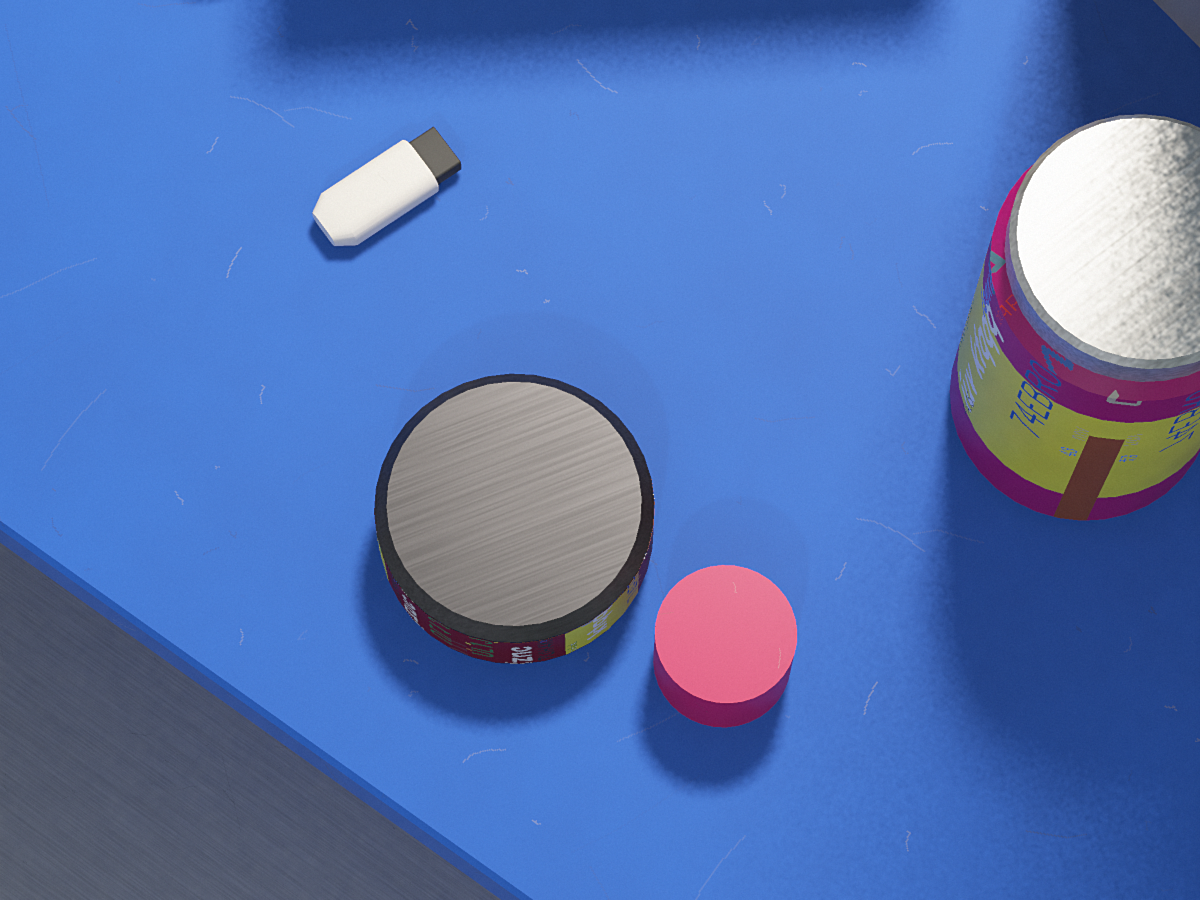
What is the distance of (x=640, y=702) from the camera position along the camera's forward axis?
106.1cm

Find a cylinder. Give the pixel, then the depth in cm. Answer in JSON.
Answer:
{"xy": [724, 645], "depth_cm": 103.3}

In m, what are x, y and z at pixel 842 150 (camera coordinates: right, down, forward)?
(0.078, -0.097, 1.116)

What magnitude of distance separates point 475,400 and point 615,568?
68mm

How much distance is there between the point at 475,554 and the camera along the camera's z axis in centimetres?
103.8

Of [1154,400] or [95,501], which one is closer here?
[1154,400]

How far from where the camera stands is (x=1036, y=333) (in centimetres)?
96.1

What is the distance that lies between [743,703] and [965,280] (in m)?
0.165

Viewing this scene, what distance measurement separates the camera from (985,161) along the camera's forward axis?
3.656ft

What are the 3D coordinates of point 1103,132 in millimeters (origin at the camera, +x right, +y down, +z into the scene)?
(140, -88, 962)

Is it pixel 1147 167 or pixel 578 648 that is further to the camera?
pixel 578 648

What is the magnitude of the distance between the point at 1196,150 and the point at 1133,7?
0.594 feet

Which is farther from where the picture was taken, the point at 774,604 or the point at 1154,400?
the point at 774,604

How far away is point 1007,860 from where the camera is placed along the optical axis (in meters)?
1.046

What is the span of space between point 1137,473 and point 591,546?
0.164 m

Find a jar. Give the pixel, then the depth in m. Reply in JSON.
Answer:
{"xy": [1089, 325], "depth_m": 0.945}

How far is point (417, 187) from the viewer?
1100mm

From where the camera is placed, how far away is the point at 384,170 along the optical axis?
3.612 ft

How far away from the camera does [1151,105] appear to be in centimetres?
112.0
